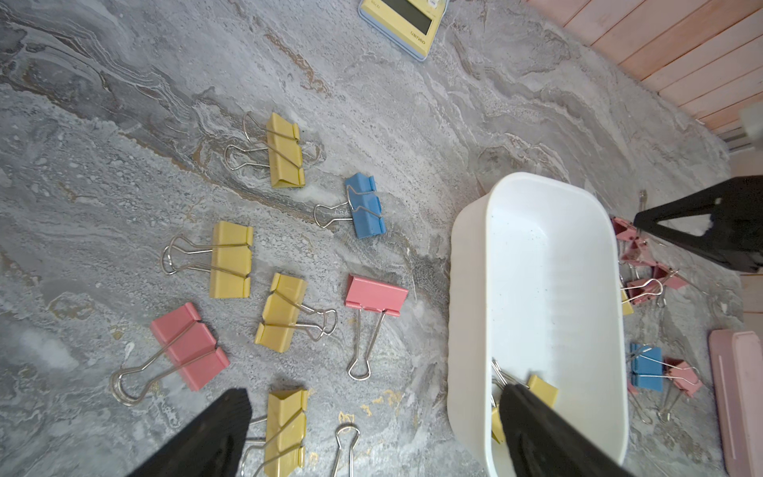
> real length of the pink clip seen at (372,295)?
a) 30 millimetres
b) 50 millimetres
b
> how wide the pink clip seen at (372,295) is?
24 millimetres
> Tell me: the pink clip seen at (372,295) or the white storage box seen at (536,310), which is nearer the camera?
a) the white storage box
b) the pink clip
b
